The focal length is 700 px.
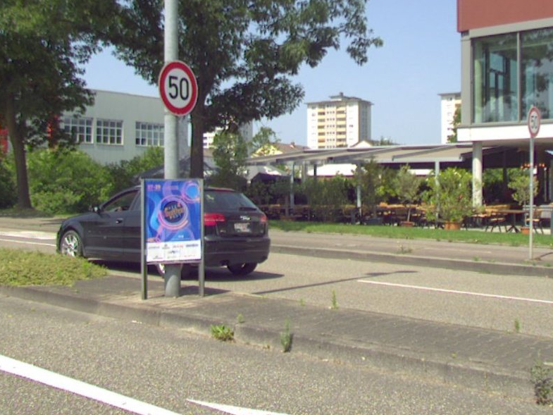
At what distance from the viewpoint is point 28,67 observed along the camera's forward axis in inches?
1190

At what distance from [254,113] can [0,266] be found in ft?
56.5

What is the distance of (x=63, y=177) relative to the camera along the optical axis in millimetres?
52826

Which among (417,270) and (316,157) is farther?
(316,157)

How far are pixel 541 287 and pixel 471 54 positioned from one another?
16.3 metres

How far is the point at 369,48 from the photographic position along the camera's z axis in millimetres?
23015

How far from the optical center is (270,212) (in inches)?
379

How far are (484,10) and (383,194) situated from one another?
25.8 ft

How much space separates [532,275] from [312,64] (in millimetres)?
11573

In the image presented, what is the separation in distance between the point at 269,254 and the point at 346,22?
48.3ft

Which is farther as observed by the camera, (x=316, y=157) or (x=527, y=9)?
(x=316, y=157)

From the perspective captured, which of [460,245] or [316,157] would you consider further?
[316,157]

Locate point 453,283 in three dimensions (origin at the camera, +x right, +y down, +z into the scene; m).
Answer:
(2.80, 1.17, 11.26)

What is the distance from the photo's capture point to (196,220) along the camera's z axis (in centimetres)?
761

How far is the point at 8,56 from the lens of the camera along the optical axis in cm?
2666

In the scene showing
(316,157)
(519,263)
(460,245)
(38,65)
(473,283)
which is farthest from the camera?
(316,157)

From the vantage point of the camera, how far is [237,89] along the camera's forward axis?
2416 centimetres

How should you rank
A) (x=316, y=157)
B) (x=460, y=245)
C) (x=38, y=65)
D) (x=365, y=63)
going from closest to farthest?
(x=460, y=245) < (x=365, y=63) < (x=38, y=65) < (x=316, y=157)

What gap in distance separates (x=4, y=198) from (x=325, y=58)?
97.2 ft

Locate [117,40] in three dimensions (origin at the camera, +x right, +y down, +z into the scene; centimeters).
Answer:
(-558, -569, 2423)

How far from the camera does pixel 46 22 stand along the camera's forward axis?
20.9m

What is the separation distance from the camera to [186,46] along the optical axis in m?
25.1

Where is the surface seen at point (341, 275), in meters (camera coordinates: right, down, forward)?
(1.11, 1.13, 12.09)
